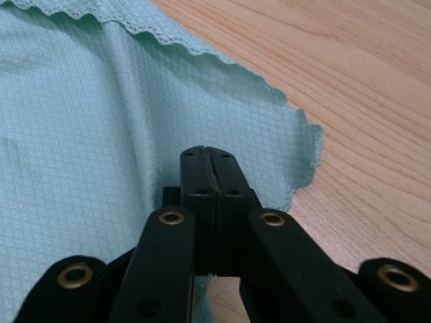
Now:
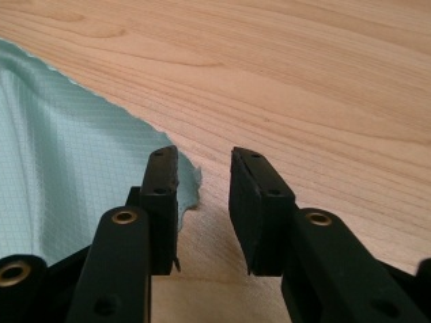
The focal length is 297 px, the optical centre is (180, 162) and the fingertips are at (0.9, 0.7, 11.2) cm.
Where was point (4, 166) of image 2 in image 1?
[97, 96]
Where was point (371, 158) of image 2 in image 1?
out of view
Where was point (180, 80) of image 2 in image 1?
[291, 44]
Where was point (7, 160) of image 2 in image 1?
[99, 91]
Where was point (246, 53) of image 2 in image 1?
[362, 30]
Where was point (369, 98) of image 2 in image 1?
out of view
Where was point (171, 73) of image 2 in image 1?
[283, 35]
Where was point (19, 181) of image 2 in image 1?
[115, 116]
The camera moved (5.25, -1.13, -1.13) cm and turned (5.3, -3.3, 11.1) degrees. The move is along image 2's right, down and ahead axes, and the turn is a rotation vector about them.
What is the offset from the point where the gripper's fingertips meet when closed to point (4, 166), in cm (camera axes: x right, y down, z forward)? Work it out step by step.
Same point in image 1: (97, 96)
Lens distortion: small
Without the rotation = (97, 96) rotated by (-5.3, 3.3, -11.1) degrees = (108, 140)
Parallax in x = 108 - 4 = 104 px
Pixels from centre = 108 - 180 = -72 px
Depth = (focal length * move right - pixels from centre * move ahead) / parallax = (297 * 5.25 - (-72) * (-1.13)) / 104 = (1559.25 - 81.36) / 104 = 1477.89 / 104 = 14.2 cm
Right of the camera = (x - centre x) * depth / focal length = (4 - 180) * 14.2 / 297 = -8.4 cm
Down from the camera = (y - centre y) * depth / focal length = (166 - 162) * 14.2 / 297 = 0.2 cm
Offset = (right, down, depth) - fingertips = (-8.4, 0.2, 14.2) - (0.9, 0.7, 11.2) = (-9.3, -0.5, 3.0) cm
Between the fingers? no
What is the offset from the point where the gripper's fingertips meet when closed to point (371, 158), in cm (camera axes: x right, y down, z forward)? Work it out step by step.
Same point in image 1: out of view, so can't triangulate
Estimated depth: about 13.0 cm
Right of the camera = (x - centre x) * depth / focal length = (371 - 180) * 13.0 / 297 = 8.4 cm
Down from the camera = (y - centre y) * depth / focal length = (158 - 162) * 13.0 / 297 = -0.2 cm
Offset = (right, down, depth) - fingertips = (8.4, -0.2, 13.0) - (0.9, 0.7, 11.2) = (7.5, -0.9, 1.8) cm
Between the fingers? no
